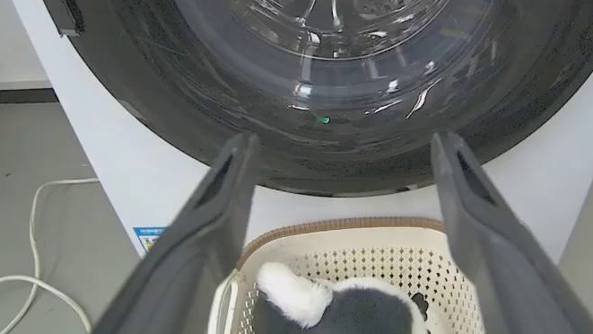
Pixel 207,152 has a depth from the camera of 468 millimeters.
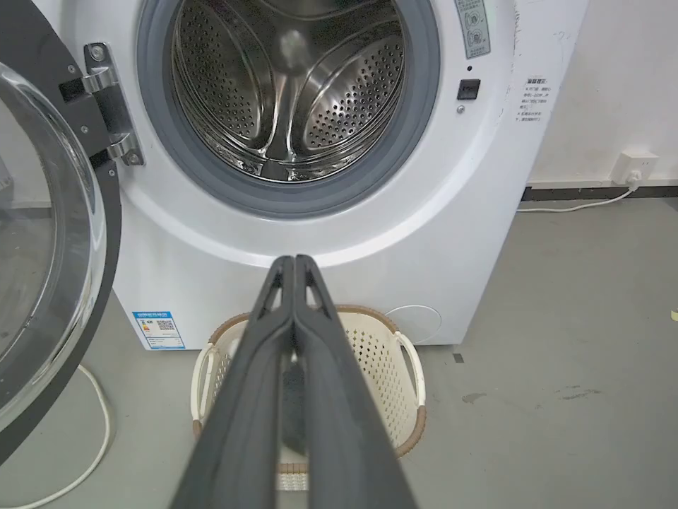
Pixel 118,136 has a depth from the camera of 383 millimeters.
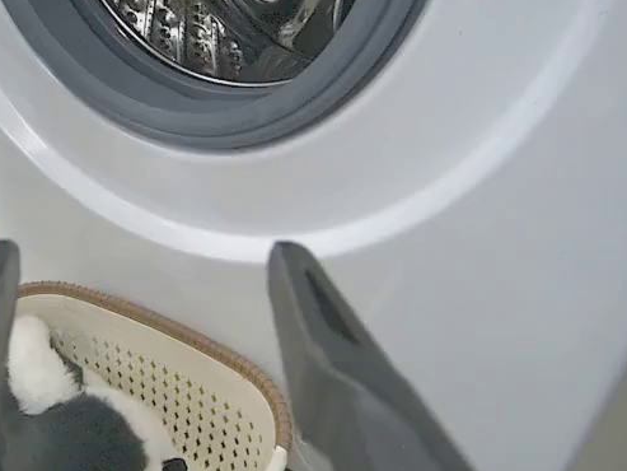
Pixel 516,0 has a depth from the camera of 311 millimeters.
